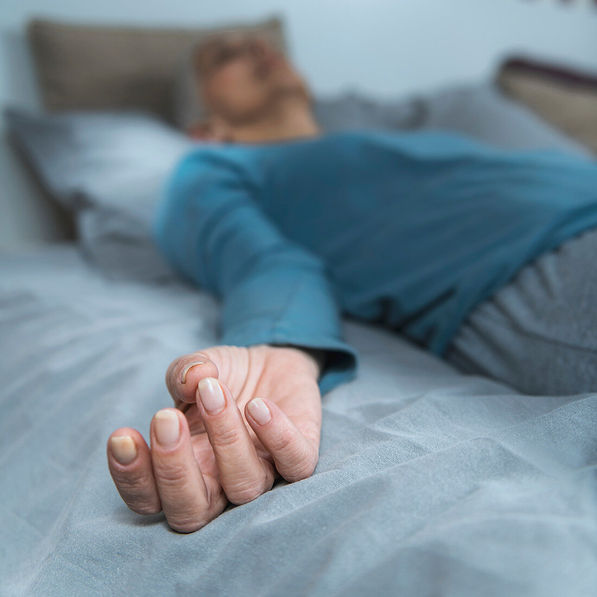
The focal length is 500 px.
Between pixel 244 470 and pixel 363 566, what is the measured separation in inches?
4.4

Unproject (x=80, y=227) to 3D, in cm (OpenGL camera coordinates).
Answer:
(-46, 15, -106)

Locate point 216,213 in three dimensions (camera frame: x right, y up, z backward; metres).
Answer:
(-0.13, 0.13, -0.77)

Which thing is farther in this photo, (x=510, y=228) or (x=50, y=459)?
(x=510, y=228)

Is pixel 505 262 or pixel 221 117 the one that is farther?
pixel 221 117

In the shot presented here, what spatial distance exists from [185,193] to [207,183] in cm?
5

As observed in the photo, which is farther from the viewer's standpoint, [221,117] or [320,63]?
[320,63]

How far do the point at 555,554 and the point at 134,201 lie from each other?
38.7 inches

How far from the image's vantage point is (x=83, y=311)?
676 mm

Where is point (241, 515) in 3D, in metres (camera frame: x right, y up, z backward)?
(-0.04, -0.14, -0.32)

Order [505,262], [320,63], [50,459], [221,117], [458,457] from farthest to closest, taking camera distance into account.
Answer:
[320,63]
[221,117]
[505,262]
[50,459]
[458,457]

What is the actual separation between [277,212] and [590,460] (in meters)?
0.63

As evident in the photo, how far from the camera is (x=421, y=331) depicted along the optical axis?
0.66m

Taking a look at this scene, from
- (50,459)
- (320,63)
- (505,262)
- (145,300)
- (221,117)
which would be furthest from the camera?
(320,63)

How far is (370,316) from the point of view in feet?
2.36

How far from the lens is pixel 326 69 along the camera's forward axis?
1848mm

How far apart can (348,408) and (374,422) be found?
0.05 metres

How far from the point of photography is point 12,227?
142cm

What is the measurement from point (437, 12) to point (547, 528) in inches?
87.7

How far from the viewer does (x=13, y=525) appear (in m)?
0.40

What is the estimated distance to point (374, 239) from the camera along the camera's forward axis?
2.39 ft

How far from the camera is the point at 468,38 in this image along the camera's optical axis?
2.10m

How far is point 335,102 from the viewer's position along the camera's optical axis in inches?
59.2
